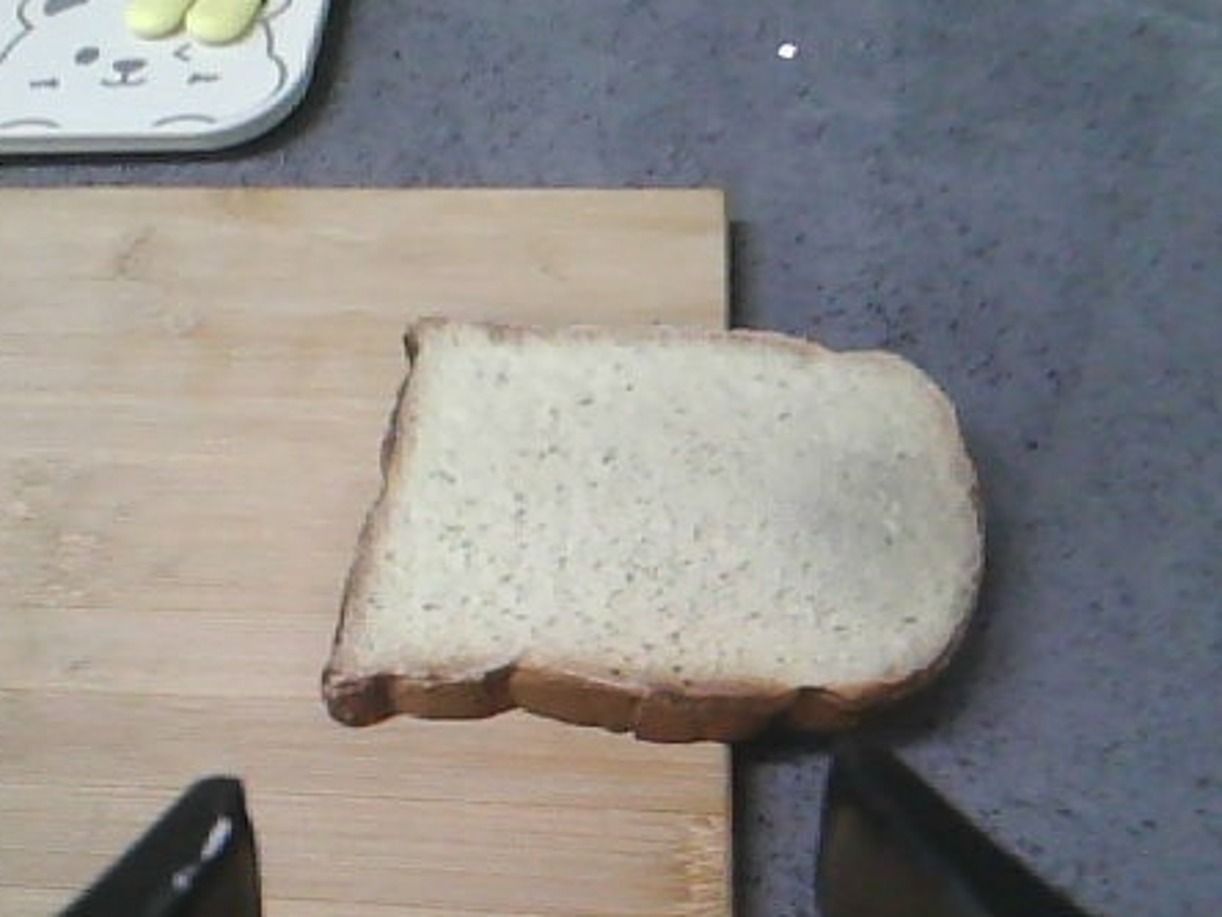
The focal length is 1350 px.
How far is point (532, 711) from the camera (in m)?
0.301
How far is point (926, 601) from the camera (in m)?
0.290
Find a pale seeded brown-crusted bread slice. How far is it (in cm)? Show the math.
Pixel: (675, 535)
Opposite edges: (370, 517), (980, 550)
Apparent size = sqrt((980 - 370)^2 + (550 - 517)^2) = 611 px
Actual size ≈ 13.7 cm
Distance = focal length * actual size / apparent size = 1350 * 13.7 / 611 = 30.3 cm
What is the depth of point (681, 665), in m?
0.286
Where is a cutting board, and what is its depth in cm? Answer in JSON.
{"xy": [9, 516], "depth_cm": 34.6}
